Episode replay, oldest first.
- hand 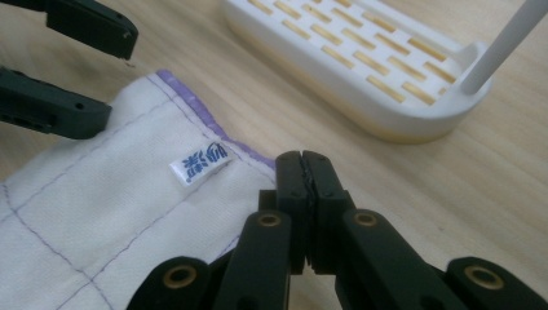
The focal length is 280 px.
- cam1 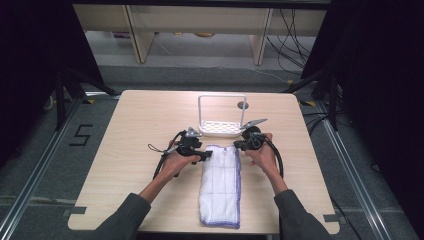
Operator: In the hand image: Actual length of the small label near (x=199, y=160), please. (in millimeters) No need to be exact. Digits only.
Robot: 22
